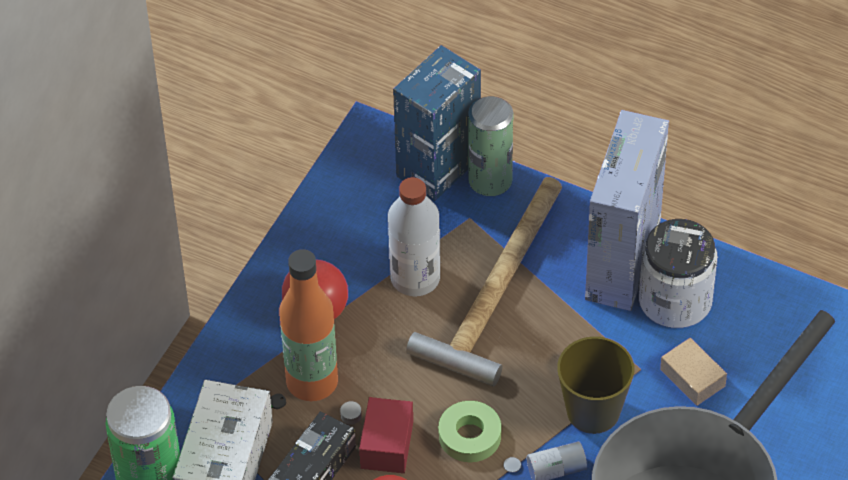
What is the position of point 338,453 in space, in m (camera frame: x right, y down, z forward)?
(-0.096, 0.239, 3.162)

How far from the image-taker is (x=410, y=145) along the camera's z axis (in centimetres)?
337.0

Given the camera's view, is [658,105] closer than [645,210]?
No

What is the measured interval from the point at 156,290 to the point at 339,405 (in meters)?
0.802

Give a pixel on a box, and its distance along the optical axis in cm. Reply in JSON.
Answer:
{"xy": [625, 208], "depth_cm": 316.8}

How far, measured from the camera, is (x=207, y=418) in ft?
10.358

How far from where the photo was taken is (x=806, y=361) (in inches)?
128.77

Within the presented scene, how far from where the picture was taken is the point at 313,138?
4.338 metres

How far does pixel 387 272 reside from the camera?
11.014ft

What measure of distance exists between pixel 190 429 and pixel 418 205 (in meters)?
0.364

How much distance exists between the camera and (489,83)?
14.431ft

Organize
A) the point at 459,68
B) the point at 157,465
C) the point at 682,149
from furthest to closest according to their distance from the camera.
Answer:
1. the point at 682,149
2. the point at 459,68
3. the point at 157,465

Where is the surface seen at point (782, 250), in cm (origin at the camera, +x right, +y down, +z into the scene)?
(53.2, 1.6, 419.5)

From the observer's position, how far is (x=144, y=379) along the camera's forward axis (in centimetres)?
406.6

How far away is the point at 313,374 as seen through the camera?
3.203 meters

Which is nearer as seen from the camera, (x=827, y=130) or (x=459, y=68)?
(x=459, y=68)

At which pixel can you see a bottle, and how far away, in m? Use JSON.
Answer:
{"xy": [308, 332], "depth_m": 3.136}

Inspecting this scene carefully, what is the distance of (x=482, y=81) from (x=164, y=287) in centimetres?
68.2

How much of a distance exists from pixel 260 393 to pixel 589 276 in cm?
41.3
